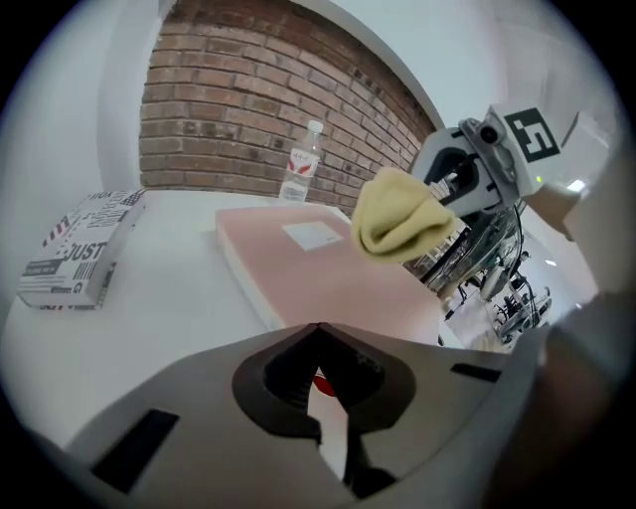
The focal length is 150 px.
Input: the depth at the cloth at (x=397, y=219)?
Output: around 9.4 centimetres
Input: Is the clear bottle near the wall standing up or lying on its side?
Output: Standing upright
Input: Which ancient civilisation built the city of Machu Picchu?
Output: Machu Picchu was built by the Inca in the fifteenth century.
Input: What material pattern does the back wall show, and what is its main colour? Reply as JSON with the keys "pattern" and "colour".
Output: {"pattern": "brick", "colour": "reddish-brown"}
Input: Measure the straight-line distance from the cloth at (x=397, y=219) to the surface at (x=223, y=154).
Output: around 60.5 centimetres
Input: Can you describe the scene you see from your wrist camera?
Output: A white table stands in front of a brick wall, holding a white box with black printing, a flat pink object with a pale rectangle on top, and a clear bottle. On the right, another gripper with a black-and-white square marker holds a bunched yellow cloth. My own gripper's jaws are visible at the bottom of the view.
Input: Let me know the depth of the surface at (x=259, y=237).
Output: around 17.9 centimetres
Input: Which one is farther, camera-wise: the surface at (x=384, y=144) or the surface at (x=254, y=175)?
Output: the surface at (x=384, y=144)
